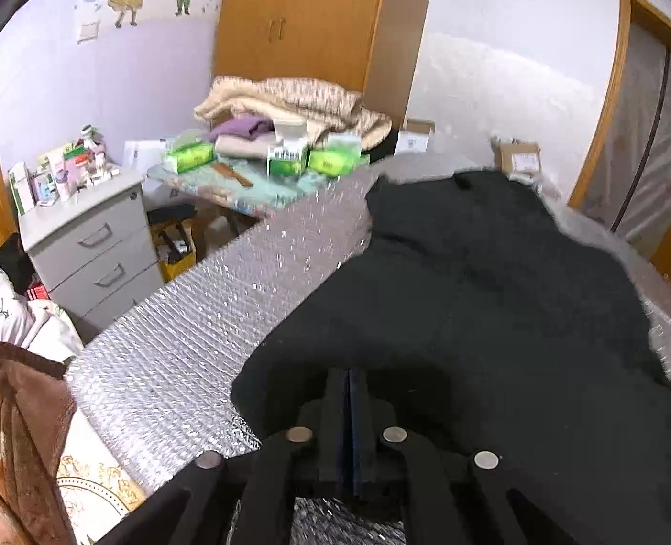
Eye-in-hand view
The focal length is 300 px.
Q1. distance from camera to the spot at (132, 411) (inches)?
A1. approx. 4.6 in

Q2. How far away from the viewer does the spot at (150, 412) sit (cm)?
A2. approx. 11.9 cm

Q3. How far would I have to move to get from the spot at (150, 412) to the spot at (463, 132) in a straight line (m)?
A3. approx. 1.579 m

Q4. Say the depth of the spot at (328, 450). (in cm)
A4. approx. 6.7 cm

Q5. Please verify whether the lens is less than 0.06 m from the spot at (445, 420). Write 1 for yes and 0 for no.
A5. 0

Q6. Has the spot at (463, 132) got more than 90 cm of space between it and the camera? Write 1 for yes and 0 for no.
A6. 1

